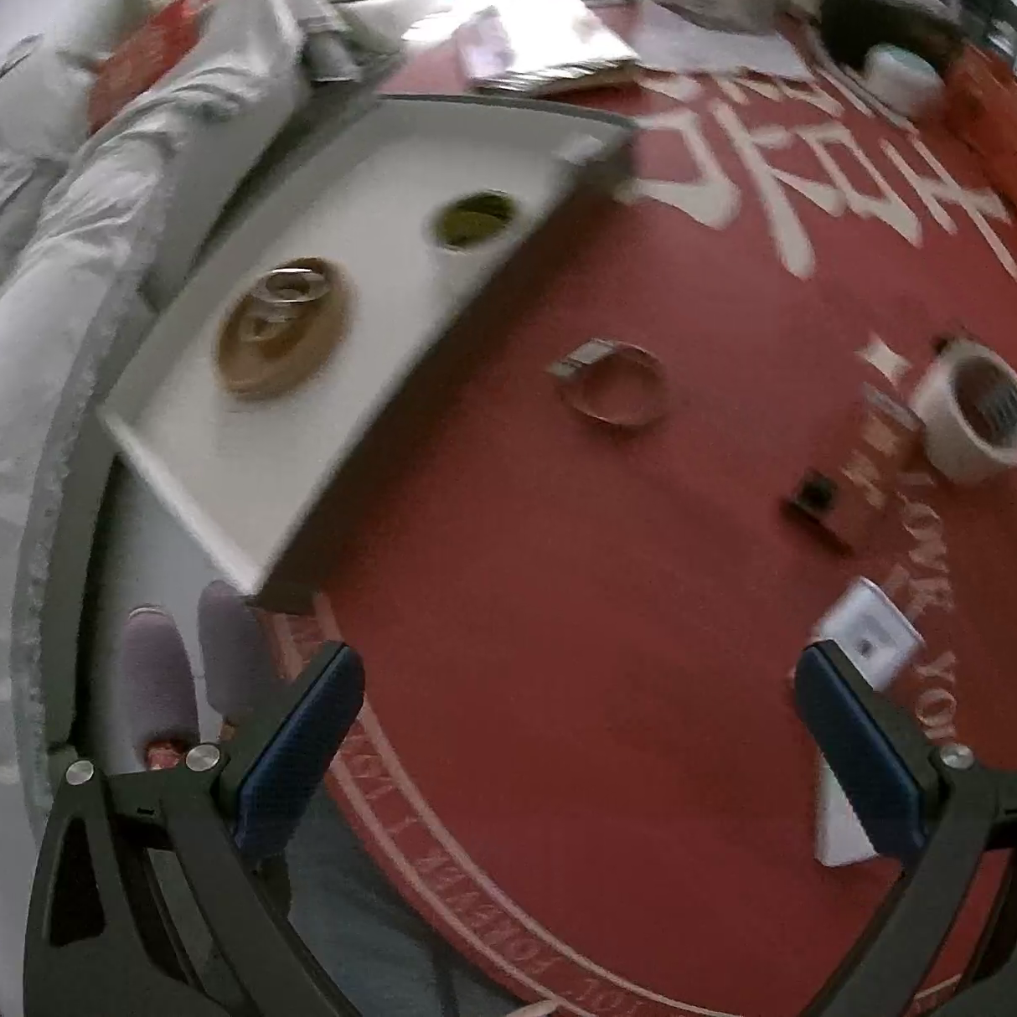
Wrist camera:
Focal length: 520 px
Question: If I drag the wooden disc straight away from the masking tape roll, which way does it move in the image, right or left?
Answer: Left

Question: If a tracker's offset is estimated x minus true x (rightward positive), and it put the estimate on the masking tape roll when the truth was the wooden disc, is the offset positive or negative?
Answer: Positive

